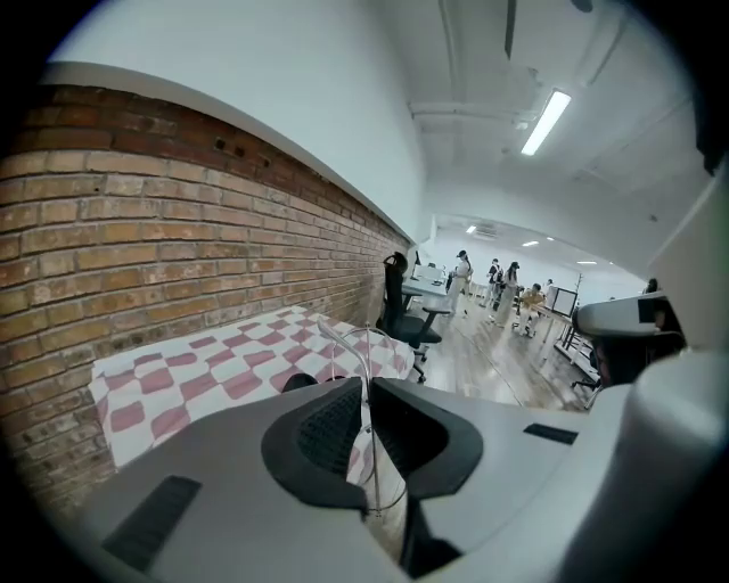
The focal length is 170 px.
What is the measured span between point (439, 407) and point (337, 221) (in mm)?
1112

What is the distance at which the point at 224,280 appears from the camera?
50.6 cm

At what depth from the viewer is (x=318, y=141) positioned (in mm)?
545

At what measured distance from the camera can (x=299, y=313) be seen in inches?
29.79

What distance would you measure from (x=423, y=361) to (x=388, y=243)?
1463mm

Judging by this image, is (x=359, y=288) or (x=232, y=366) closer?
(x=232, y=366)

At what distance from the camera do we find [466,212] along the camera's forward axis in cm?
267.5

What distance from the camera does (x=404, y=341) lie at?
145.9 centimetres

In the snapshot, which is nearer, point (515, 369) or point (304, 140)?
point (304, 140)

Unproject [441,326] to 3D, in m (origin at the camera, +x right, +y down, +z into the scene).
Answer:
(1.432, 0.608, 3.023)

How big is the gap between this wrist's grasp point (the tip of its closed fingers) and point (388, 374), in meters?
0.40

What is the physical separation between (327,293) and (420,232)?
261.5 centimetres

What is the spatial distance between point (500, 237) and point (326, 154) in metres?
5.62

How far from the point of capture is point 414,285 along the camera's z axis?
228.8 centimetres

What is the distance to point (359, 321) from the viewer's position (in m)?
1.74

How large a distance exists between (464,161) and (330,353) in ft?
12.51

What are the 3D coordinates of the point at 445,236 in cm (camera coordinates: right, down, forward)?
(251.9, -178.5, 489.4)

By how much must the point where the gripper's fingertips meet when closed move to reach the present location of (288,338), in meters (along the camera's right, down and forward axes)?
(-0.265, 0.100, 0.437)

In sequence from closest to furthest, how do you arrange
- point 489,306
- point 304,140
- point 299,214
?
point 304,140, point 299,214, point 489,306

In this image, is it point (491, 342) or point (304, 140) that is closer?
point (304, 140)

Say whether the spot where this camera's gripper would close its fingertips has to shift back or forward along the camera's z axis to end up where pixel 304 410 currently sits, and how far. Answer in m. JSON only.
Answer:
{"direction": "back", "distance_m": 0.040}

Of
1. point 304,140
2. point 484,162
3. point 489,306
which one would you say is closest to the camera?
point 304,140

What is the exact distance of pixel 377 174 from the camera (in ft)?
3.52

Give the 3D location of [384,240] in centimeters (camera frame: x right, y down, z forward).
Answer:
(22.4, -60.0, 188.8)

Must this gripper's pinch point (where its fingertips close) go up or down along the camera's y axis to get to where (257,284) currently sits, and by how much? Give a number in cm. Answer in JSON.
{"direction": "up", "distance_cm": 9.3}

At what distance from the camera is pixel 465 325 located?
323.1cm

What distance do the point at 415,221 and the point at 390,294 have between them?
1.69 m
